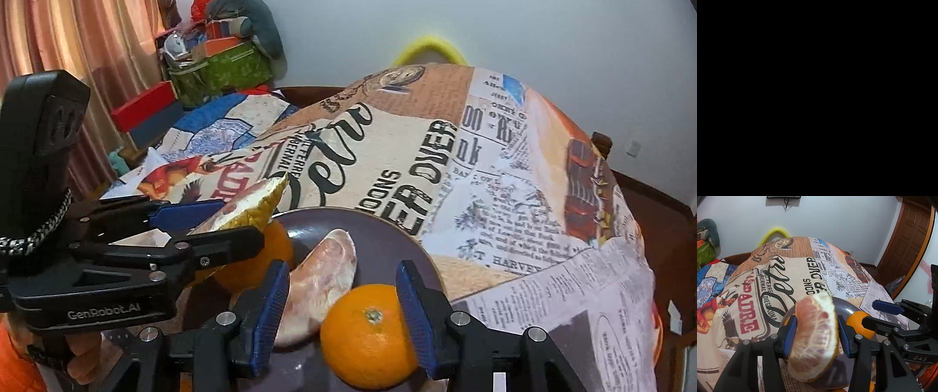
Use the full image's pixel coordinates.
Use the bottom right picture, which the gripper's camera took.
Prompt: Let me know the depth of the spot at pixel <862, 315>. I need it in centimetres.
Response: 16.8 centimetres

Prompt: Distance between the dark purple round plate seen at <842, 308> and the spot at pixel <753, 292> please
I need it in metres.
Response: 0.213 metres

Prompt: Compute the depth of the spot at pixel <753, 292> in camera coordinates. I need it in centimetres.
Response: 19.7 centimetres

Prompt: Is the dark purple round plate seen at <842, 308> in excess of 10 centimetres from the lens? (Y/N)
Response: Y

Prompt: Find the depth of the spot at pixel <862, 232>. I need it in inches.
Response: 52.0 inches

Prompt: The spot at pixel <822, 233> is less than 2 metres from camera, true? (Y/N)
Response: Y

